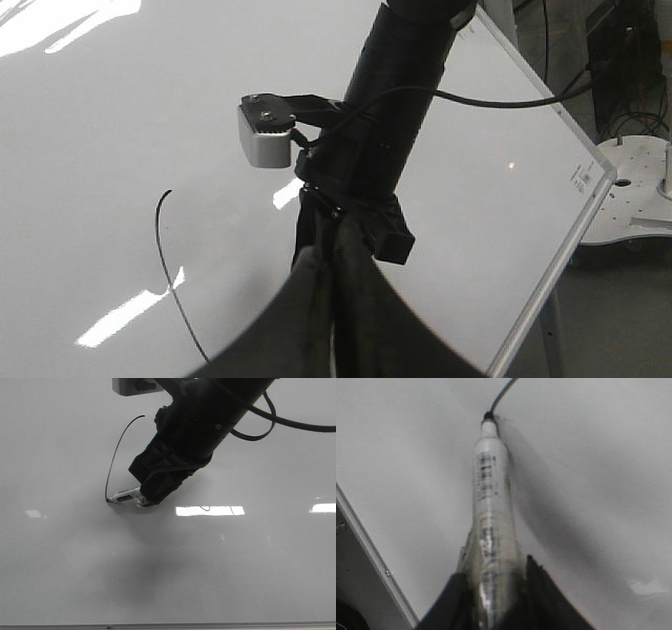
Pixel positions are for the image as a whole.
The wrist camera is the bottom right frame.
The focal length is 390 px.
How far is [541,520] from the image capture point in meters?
0.193

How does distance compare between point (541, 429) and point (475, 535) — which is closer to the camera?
point (475, 535)

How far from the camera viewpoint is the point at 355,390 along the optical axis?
0.835 feet

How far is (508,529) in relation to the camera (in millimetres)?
133

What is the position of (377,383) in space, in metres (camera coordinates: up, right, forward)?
(0.076, -0.080, 0.242)

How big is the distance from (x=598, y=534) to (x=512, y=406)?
0.074 m

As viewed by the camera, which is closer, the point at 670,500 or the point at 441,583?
the point at 670,500

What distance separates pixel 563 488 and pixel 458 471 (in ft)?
0.223

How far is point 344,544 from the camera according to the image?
3.170ft

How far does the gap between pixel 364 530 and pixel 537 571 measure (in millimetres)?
223

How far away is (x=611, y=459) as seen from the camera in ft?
0.543

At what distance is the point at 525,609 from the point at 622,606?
0.099 m

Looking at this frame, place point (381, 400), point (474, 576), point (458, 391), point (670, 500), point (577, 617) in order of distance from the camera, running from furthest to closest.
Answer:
point (381, 400)
point (458, 391)
point (670, 500)
point (474, 576)
point (577, 617)

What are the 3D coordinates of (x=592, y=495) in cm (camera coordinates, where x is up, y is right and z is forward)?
(0.4, 3.9, 17.4)

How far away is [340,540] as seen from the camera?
968mm

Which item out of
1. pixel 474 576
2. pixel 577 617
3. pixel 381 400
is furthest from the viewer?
pixel 381 400

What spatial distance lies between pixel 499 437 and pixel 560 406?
1.40 inches

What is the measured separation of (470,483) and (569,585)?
0.075 m

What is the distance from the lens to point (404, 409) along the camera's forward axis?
0.234 m

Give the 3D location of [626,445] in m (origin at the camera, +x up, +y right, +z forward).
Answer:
(0.024, 0.050, 0.161)

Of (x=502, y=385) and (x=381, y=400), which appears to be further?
(x=381, y=400)

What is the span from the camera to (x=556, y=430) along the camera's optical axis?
0.178m

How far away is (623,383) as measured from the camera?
15.7 cm
